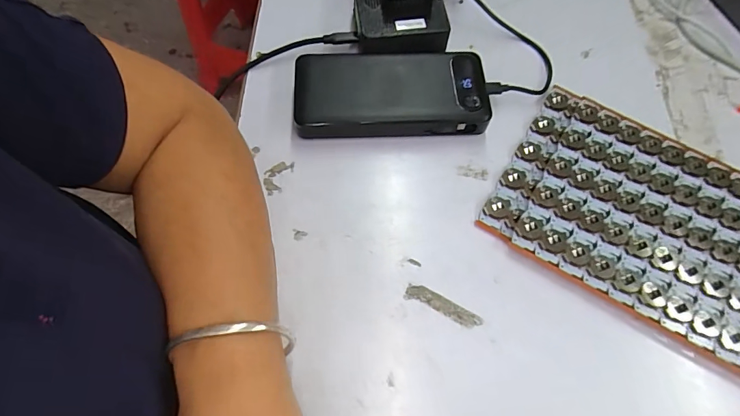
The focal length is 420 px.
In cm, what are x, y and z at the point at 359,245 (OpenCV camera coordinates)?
(-0.8, 2.8, 31.0)

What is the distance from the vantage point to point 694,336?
28.3cm

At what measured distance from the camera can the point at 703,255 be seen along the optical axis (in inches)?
12.15

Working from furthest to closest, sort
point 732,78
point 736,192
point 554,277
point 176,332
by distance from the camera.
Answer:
point 732,78 → point 736,192 → point 554,277 → point 176,332

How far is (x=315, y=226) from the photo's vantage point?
316 millimetres

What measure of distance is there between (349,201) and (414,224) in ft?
0.17

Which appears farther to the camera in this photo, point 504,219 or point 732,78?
point 732,78

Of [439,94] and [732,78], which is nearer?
[439,94]

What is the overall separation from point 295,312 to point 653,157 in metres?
0.31

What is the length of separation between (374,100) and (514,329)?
7.79 inches

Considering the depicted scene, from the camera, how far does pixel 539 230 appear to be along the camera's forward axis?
31.1 cm

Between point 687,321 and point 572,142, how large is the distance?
0.497ft

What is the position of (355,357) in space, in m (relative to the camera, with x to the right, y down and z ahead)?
(-0.010, 0.098, 0.278)

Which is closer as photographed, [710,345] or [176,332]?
[176,332]

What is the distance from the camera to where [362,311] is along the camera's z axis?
0.29 metres

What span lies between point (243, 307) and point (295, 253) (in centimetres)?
8.0

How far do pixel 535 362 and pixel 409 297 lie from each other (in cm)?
9.2

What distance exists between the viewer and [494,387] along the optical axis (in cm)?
27.3

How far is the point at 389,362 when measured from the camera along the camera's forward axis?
278 millimetres

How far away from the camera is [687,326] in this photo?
11.21 inches

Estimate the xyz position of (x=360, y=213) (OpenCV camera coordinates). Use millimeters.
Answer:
(-7, 4, 320)

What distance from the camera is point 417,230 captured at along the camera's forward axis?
1.039ft

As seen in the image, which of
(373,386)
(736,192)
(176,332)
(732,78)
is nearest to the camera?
(176,332)
